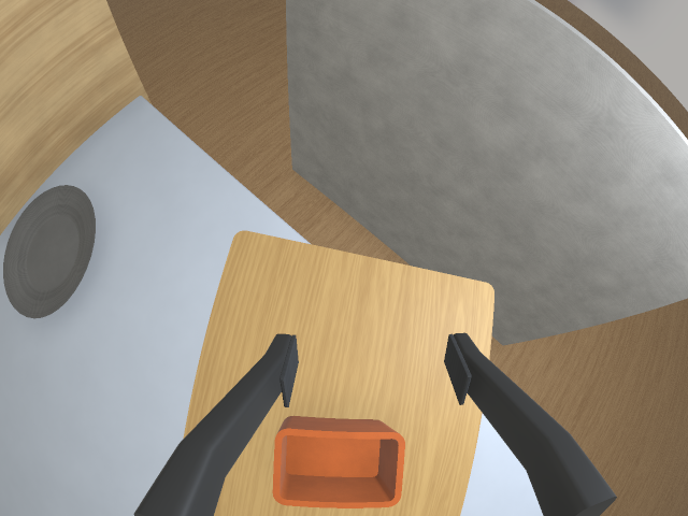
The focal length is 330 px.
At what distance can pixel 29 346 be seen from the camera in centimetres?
28.9

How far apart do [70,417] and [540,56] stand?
0.754 meters

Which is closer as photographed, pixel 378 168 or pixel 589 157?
pixel 589 157

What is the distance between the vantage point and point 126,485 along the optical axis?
0.845ft

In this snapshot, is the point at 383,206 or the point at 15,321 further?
the point at 383,206

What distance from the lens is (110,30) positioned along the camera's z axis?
0.301 m

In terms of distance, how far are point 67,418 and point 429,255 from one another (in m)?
0.916

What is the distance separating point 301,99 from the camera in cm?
78.9

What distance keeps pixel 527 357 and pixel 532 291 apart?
447mm

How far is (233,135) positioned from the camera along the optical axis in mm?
1184

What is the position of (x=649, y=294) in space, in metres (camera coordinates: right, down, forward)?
(0.573, 0.068, 0.432)

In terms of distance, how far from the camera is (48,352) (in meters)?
0.292

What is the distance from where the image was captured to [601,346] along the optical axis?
1.051 metres

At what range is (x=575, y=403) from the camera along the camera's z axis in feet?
3.170

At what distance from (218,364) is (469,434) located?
286mm

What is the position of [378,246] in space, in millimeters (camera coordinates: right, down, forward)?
(115, -37, 1090)

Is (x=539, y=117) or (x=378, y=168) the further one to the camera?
(x=378, y=168)
